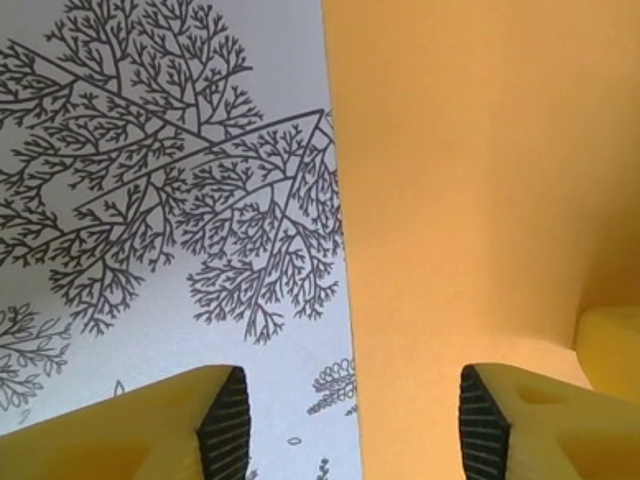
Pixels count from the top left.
In the left-right direction, the thin bright orange paper sheet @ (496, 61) is displaced from the claw by 0.033 meters to the right.
The gripper's remaining advance to be level with the thin bright orange paper sheet is 0.074 meters.
According to the wrist camera, the thin bright orange paper sheet sits relative to the claw's center line at 0.027 meters up.
